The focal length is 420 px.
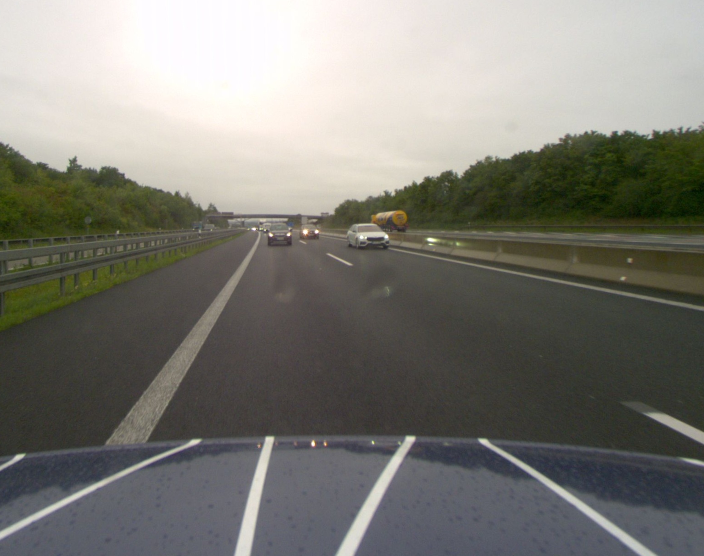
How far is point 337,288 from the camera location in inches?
425

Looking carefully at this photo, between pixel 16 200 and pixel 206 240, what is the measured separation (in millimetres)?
18758

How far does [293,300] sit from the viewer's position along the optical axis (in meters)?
9.16

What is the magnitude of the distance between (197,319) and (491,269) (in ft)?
33.7

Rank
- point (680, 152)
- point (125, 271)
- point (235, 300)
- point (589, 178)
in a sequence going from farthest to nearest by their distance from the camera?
point (589, 178) > point (680, 152) > point (125, 271) > point (235, 300)

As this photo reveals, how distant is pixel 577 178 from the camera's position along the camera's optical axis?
59557mm

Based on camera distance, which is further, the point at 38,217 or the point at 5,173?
the point at 38,217

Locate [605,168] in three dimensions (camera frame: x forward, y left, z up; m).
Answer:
(56.96, -29.94, 13.73)

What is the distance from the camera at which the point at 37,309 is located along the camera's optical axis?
25.9 ft

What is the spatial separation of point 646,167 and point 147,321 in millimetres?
63265

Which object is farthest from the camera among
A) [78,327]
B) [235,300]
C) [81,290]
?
[81,290]

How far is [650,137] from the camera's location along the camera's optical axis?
5522cm

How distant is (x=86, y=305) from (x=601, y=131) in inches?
2728

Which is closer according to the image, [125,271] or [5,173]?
[125,271]

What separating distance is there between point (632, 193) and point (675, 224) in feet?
18.1

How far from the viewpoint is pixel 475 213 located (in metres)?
78.1

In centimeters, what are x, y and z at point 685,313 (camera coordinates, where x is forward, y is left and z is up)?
(833, -536, -50)

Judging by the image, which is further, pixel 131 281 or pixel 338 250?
pixel 338 250

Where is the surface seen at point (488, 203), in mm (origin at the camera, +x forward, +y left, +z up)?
(74465, -21624, 12858)

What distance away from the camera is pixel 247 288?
1069 centimetres

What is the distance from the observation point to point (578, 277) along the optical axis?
11.9 m

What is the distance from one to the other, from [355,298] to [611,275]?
19.7 feet

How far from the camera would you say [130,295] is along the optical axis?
9601 millimetres
